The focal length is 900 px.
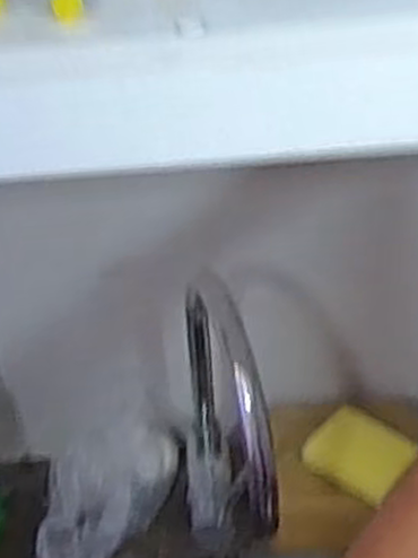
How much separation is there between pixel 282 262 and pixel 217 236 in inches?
3.09

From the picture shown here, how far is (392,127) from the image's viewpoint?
0.441m

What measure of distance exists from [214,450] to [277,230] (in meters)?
0.227

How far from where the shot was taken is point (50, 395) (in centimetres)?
98.1

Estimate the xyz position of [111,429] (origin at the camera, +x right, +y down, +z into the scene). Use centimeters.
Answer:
(-10.3, 16.0, 94.4)

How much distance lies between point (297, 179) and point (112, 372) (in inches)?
11.41

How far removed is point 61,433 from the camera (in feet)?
3.280

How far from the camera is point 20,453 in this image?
0.975m

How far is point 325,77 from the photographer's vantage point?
429mm

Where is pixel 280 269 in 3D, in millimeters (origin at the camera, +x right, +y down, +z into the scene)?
(70, -8, 889)

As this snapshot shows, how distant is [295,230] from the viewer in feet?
2.914

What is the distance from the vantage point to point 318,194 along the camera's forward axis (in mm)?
890

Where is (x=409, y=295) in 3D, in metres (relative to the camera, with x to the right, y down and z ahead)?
(0.209, 0.018, 0.944)

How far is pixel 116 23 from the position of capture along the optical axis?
420 mm

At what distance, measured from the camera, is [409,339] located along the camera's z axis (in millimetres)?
951

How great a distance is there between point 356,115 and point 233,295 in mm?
439
